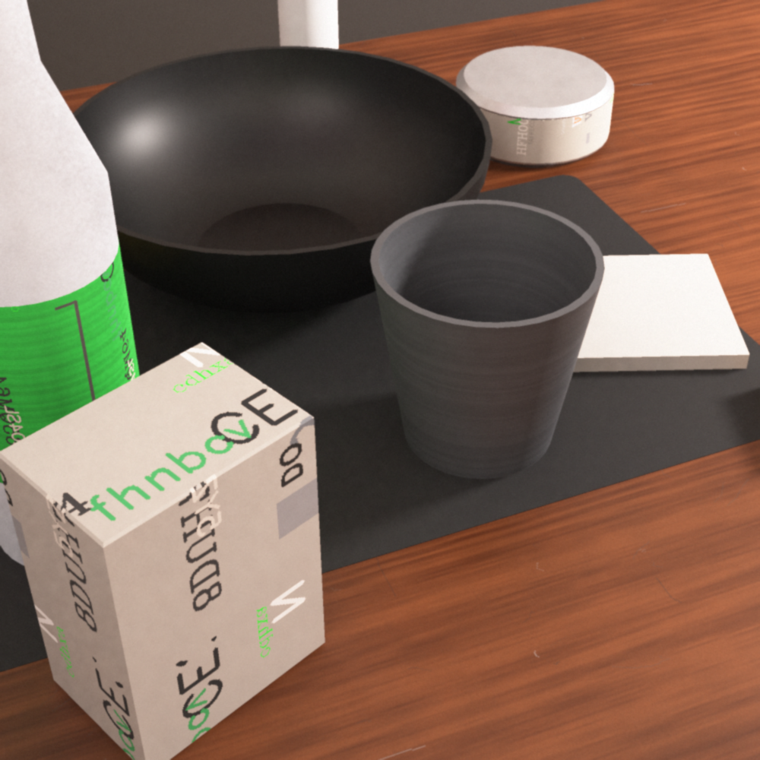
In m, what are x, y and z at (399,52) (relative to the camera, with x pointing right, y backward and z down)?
(0.012, -0.796, -0.205)

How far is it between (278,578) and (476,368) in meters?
0.11

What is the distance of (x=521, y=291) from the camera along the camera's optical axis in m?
0.51

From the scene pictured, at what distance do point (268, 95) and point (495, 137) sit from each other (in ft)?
0.40

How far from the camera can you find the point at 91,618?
1.171ft

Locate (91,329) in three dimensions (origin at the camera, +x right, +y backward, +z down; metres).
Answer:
(-0.090, -0.398, -0.016)

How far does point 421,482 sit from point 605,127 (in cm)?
28.4

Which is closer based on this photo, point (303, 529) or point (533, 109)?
point (303, 529)

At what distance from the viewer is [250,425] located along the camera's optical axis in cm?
36.1

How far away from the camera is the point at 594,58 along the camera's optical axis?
0.79 meters

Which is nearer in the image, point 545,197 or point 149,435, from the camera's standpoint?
point 149,435

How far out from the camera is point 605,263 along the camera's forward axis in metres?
0.59

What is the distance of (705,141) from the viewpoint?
70.2cm

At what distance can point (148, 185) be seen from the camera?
0.63 metres

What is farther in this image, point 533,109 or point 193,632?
point 533,109

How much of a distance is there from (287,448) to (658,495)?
0.18 m

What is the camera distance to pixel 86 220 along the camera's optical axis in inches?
14.92

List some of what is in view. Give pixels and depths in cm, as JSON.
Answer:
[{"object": "tile", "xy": [661, 318], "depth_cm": 55.8}, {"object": "bowl", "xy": [277, 169], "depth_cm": 65.7}]
